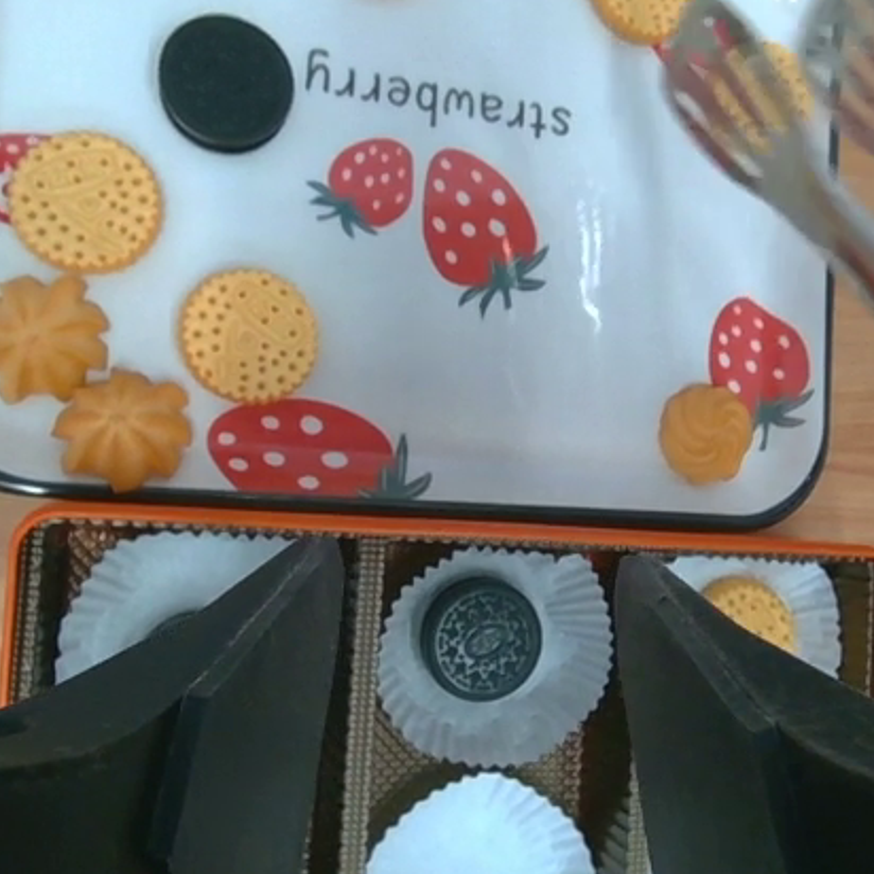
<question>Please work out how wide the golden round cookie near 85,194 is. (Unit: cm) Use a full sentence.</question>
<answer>To fit around the golden round cookie near 85,194, the fingers should spread 4.9 centimeters.</answer>
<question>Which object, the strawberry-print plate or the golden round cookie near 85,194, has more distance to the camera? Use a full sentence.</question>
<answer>In terms of distance to the camera, between the strawberry-print plate and the golden round cookie near 85,194 the larger belongs to the strawberry-print plate.</answer>
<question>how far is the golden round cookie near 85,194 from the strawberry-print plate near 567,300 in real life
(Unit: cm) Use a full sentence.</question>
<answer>The estimated distance from the golden round cookie near 85,194 to the strawberry-print plate near 567,300 is 18.2 centimeters.</answer>
